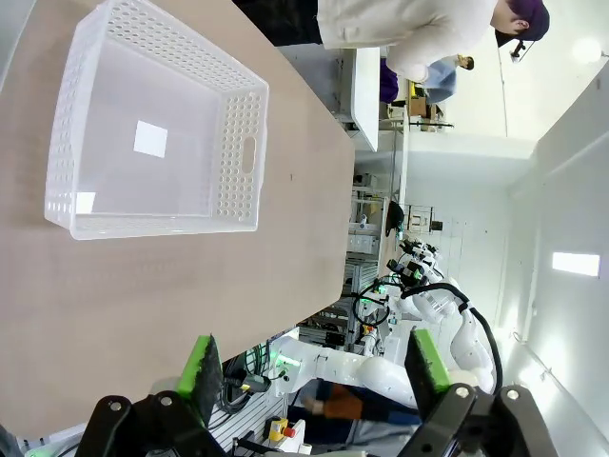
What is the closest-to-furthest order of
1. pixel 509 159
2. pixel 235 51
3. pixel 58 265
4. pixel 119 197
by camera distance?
1. pixel 58 265
2. pixel 119 197
3. pixel 235 51
4. pixel 509 159

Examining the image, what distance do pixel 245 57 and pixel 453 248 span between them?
14.068 feet

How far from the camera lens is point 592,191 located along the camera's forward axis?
2134 mm

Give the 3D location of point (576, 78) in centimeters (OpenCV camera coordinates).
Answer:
(310.2, -176.8, 275.1)

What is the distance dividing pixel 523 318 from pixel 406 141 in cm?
242.6

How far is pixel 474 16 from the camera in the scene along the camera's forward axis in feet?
2.363

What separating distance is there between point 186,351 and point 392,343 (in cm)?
297.9

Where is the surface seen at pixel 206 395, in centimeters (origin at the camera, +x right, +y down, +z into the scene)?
(-3.5, 5.8, 11.1)

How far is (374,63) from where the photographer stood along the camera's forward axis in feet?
5.037

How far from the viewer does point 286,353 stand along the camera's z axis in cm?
110.1

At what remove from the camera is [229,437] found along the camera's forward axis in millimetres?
828

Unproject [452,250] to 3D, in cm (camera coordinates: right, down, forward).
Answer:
(194.8, 22.6, 425.0)

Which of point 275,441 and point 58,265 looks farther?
point 275,441

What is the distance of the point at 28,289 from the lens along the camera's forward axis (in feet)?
0.762

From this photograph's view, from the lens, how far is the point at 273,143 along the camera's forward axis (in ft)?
2.091

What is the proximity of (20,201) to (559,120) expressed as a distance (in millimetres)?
3915

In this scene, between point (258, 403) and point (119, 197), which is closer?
point (119, 197)

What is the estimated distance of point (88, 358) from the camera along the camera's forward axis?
0.296 meters

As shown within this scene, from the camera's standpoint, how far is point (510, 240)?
3.965 metres

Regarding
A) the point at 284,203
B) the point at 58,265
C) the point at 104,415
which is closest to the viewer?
the point at 104,415

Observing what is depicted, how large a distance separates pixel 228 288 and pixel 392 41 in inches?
32.60

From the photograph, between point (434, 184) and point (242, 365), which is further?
point (434, 184)

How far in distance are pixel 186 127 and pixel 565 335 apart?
3245 mm
